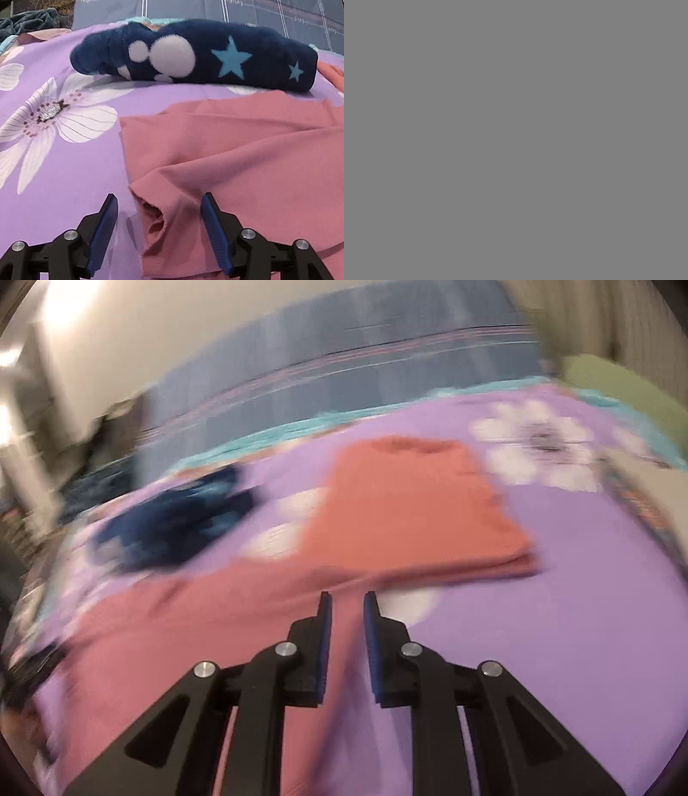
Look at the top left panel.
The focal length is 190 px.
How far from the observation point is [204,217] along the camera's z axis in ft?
0.339

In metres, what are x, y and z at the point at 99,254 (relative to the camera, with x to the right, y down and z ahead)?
(-0.033, 0.053, 0.073)

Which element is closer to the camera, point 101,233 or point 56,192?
point 101,233

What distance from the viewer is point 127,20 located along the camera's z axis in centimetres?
54.8

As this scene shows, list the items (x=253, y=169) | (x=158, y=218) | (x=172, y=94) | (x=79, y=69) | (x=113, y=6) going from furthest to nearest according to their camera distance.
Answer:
(x=113, y=6) → (x=79, y=69) → (x=172, y=94) → (x=253, y=169) → (x=158, y=218)

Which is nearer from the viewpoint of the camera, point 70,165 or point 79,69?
point 70,165

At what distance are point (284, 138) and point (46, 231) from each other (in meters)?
0.208

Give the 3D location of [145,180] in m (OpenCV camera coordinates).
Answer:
(-0.016, 0.025, 0.117)

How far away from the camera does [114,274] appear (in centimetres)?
9.3

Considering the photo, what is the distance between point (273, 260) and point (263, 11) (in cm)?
90.0

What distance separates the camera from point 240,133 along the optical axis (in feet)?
0.519

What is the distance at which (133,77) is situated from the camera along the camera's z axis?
0.894 ft

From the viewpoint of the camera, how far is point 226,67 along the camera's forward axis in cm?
23.2

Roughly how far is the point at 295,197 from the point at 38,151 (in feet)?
0.802

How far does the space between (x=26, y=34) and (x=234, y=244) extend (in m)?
0.586

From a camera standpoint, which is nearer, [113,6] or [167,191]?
[167,191]

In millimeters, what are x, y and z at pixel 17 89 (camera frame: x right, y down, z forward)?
(-302, -106, 280)

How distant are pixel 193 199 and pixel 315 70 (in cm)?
25.6

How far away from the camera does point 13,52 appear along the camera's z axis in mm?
304

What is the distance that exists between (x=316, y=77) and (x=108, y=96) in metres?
0.409

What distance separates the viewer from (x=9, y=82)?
285mm

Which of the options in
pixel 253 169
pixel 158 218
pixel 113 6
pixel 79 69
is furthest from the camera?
pixel 113 6

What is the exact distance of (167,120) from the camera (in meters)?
0.163
